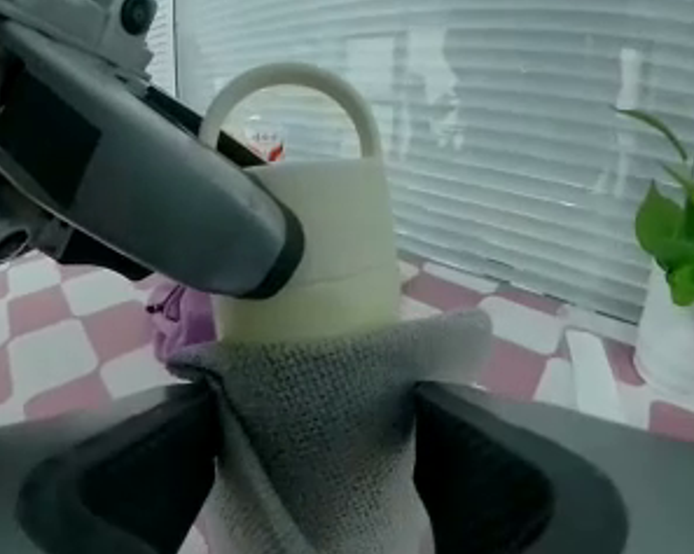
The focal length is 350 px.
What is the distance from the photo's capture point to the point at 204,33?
572 millimetres

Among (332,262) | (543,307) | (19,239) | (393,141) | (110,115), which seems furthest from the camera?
(393,141)

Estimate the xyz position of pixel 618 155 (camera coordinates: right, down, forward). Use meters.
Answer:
(0.288, -0.115, 0.310)

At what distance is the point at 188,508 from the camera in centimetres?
7.9

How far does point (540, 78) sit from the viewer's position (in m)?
0.32

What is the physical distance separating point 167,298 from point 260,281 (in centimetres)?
26.9

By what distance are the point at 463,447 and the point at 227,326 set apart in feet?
0.20

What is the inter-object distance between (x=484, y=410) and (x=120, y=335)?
0.33 metres

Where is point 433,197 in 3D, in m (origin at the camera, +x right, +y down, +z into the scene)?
(0.116, -0.103, 0.454)

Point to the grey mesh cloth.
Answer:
(307,510)

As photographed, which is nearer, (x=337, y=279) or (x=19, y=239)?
(x=337, y=279)

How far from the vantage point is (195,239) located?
6.5 cm

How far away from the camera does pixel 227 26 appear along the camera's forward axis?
0.53 meters

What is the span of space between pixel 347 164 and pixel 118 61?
114 mm

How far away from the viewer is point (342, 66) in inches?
17.62

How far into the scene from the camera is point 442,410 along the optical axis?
0.272 ft

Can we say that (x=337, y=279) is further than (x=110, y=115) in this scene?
Yes

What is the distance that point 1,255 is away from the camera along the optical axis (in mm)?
101
